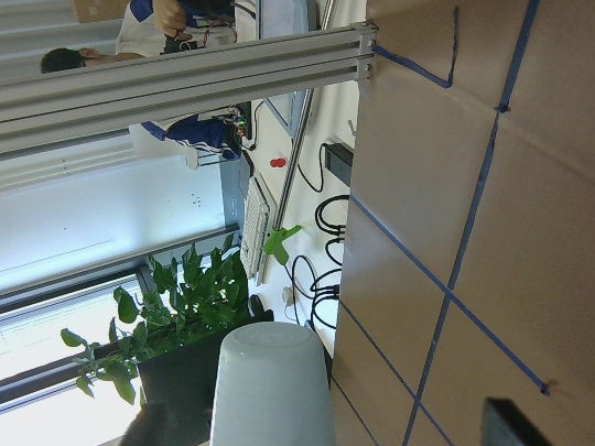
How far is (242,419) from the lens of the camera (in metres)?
0.269

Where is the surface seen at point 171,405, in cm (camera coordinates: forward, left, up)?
(117.0, 29.0, -42.1)

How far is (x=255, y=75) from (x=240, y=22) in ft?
2.381

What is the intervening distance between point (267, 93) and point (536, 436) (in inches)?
20.97

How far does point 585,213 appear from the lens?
17.59 inches

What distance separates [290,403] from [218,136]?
154.8 centimetres

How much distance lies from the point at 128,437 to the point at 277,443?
15.9 cm

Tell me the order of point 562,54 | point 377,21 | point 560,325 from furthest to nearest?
point 377,21
point 560,325
point 562,54

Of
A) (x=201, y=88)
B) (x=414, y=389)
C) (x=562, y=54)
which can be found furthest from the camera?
(x=414, y=389)

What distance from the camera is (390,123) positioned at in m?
0.665

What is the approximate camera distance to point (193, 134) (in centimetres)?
172.7

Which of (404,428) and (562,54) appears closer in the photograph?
(562,54)

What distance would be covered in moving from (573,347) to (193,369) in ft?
2.736

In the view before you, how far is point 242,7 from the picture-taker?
1188mm

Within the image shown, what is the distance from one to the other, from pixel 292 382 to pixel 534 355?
0.377m

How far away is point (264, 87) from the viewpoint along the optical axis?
599 millimetres

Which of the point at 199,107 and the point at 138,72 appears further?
the point at 199,107

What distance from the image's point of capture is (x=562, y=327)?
50.3cm

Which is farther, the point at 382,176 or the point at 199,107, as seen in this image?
the point at 382,176

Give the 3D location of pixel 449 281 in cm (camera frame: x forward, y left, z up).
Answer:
(64.6, -18.9, -7.3)

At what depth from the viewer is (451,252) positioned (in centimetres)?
62.6

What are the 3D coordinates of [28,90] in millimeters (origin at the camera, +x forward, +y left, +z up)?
(489, 261, 128)

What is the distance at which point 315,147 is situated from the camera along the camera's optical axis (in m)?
1.048
